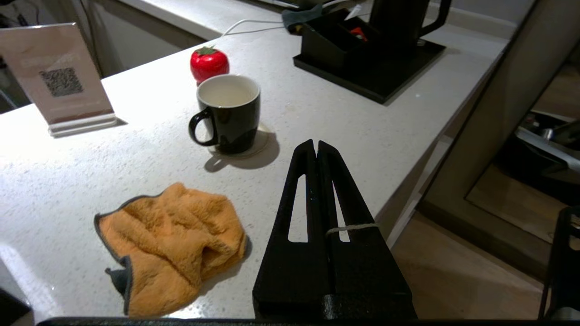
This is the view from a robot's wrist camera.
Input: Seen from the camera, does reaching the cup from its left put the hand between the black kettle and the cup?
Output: No.
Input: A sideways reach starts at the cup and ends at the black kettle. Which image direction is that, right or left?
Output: Right.
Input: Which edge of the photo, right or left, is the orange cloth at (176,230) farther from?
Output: Right.
